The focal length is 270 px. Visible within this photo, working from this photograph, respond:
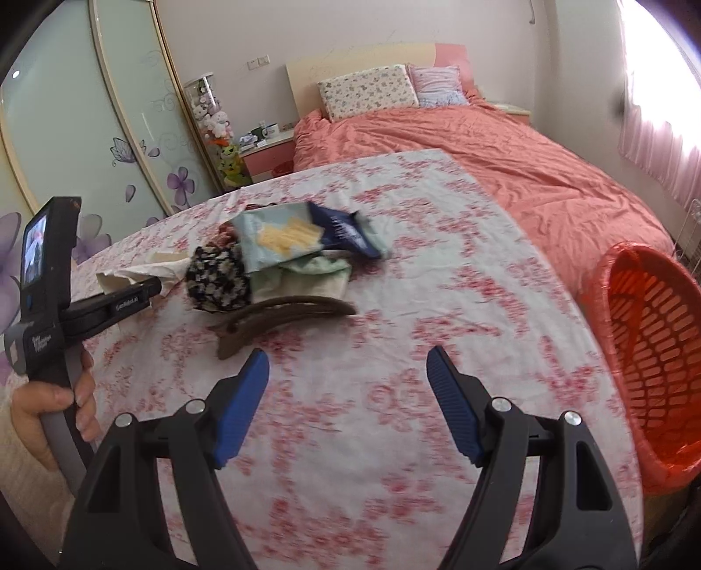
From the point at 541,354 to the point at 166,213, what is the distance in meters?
1.851

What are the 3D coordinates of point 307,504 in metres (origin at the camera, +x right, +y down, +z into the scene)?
(-0.021, 0.115, 0.106)

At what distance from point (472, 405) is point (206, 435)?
0.083 metres

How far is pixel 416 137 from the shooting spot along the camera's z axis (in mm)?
1137

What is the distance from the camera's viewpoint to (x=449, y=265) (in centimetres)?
20.2

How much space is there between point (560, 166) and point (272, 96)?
198.7 centimetres

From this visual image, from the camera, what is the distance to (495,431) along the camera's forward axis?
0.064m

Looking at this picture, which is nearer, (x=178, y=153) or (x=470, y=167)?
(x=470, y=167)

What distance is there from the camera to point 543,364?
131 mm

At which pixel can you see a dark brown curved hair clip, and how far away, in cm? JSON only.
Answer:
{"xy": [281, 316], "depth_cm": 17.7}

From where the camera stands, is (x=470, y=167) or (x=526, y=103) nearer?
(x=470, y=167)

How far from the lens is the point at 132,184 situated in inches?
41.55

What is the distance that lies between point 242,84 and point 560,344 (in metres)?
2.351

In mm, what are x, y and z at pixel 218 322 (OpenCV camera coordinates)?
(-108, 30, 206)

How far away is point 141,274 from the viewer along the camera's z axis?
0.196 metres

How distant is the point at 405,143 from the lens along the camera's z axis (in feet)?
3.713

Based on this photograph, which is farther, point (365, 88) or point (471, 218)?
point (365, 88)

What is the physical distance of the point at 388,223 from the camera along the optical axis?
25.3cm

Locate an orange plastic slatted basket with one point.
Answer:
[649,333]
